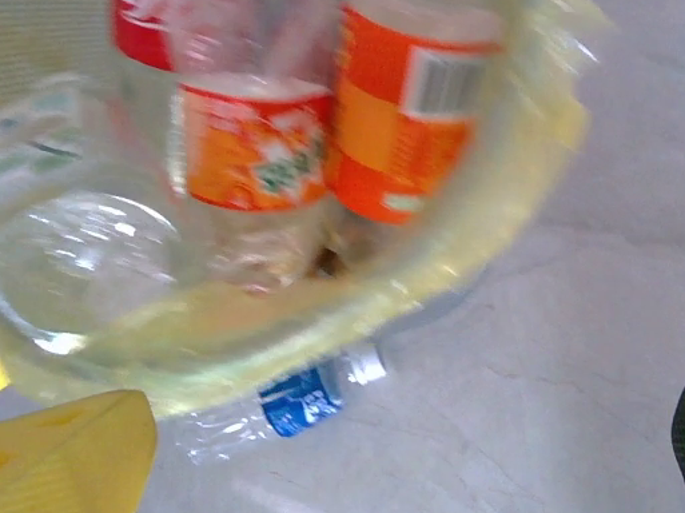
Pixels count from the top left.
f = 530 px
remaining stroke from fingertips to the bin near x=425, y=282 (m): 0.054
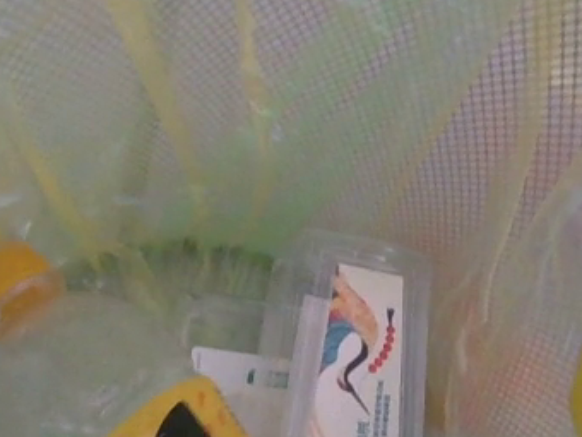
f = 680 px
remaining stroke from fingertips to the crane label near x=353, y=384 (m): 0.093
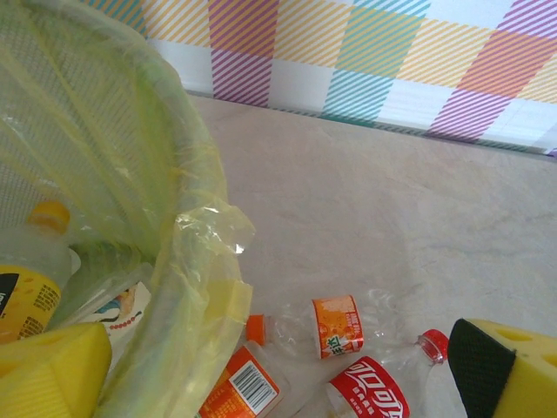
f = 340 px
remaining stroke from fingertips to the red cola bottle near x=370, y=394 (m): 0.125
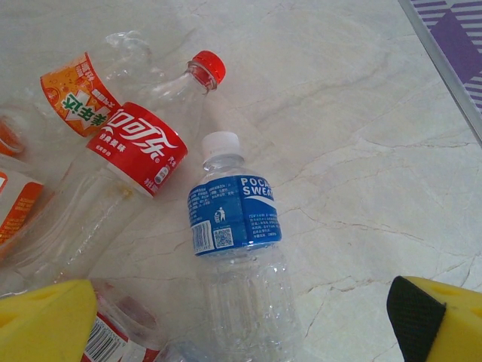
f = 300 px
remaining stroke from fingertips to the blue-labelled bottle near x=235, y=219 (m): 0.091
